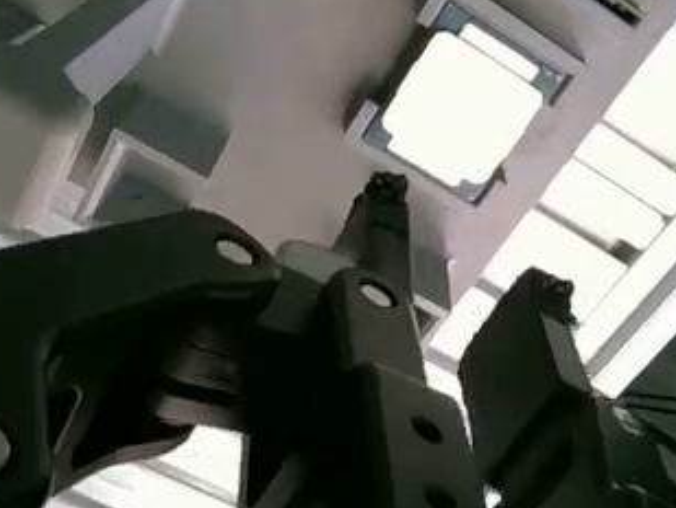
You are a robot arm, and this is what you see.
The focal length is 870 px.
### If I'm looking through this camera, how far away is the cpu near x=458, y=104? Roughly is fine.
29 centimeters

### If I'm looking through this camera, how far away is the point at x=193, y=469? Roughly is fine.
40 centimeters

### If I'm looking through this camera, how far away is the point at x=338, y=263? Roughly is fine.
13 centimeters

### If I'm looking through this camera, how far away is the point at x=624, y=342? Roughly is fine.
35 centimeters

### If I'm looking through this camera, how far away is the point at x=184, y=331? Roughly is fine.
10 centimeters

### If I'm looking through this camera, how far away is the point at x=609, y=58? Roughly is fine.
29 centimeters

